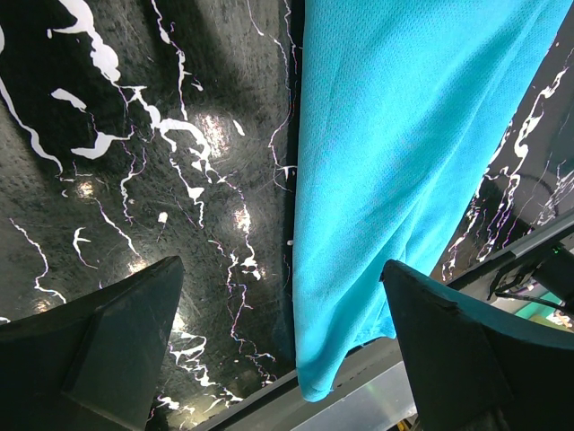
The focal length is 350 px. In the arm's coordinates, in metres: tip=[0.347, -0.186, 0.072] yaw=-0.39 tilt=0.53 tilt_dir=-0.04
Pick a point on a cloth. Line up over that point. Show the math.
Cloth: at (415, 84)
Going straight down, the gripper lands at: (232, 192)
Error right in the image ≈ 0.095 m
Error up in the image ≈ 0.051 m
Image right, in the arm's axes = (cos(yaw), sin(yaw)) = (cos(-0.39), sin(-0.39)) = (0.925, -0.380)
Image up, in the arm's axes = (-sin(yaw), cos(yaw)) = (0.380, 0.925)
Move = error right × image right + error up × image up = 0.095 × (0.925, -0.380) + 0.051 × (0.380, 0.925) = (0.107, 0.011) m
Goal = tip + move = (0.347, -0.186) + (0.107, 0.011) = (0.454, -0.175) m
Distance to move = √(0.107² + 0.011²) = 0.108 m
Lined up before moving (within 0.02 m)? 0.108 ≥ 0.02, so no
